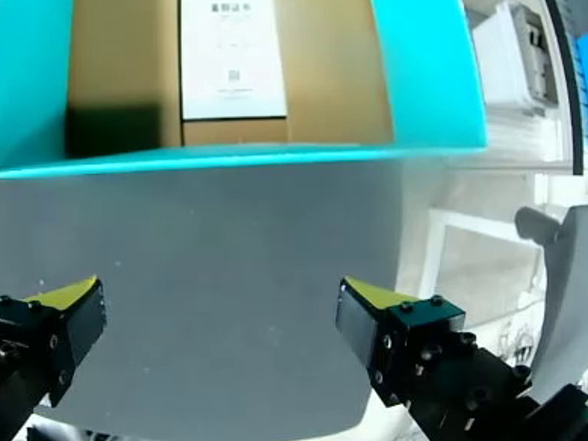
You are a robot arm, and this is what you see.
Is the gap between the camera and the teal shoebox located at column 26, row 41 smaller than 4in?
Nope.
i need the depth for the point at column 186, row 370
Give it in inches.
14.4in.
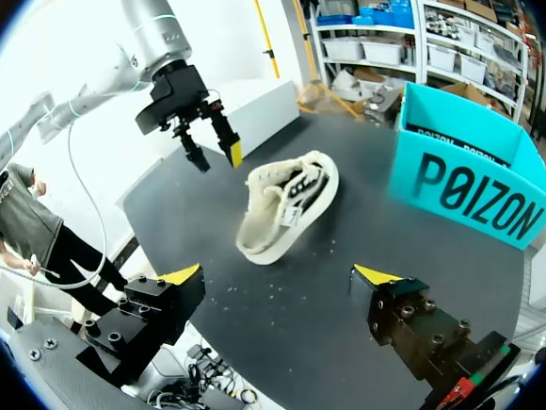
Is the gap between the camera and the point at column 185, row 124 smaller than 15in?
Yep.
i need the depth for the cream shoe located at column 285, row 206
Give it in inches.
12.6in.
